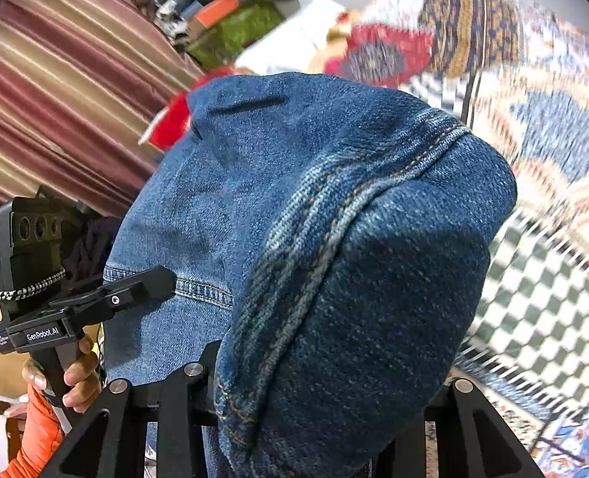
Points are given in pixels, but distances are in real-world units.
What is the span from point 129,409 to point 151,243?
0.110 m

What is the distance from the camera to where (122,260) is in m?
0.153

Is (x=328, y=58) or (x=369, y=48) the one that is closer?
(x=369, y=48)

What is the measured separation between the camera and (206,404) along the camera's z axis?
6.4cm

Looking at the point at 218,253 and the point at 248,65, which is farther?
the point at 248,65

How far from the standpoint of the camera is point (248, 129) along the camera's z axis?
118 mm

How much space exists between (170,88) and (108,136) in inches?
18.86

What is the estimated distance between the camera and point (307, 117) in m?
0.094

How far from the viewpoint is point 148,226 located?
0.143 m

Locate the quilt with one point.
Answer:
[549, 144]

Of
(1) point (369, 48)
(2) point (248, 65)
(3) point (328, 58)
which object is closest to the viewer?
(1) point (369, 48)

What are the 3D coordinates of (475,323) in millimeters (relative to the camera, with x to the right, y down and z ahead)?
(134, 60, 150)

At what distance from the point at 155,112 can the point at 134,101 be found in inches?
6.44

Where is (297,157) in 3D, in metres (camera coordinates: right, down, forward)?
(0.001, -0.032, 0.098)

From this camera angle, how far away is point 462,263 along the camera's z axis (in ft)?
0.174

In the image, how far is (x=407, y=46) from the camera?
307 millimetres

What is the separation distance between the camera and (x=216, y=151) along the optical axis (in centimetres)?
13.3

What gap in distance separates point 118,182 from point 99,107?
0.505m
